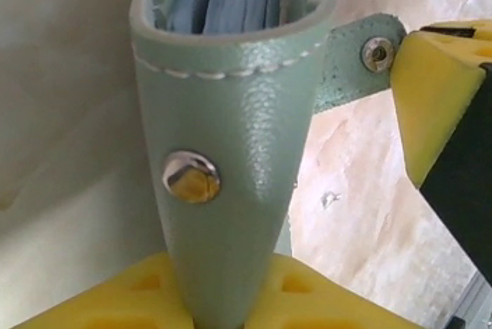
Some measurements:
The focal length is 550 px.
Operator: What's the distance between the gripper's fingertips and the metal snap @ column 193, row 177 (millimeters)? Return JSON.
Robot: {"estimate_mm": 41}
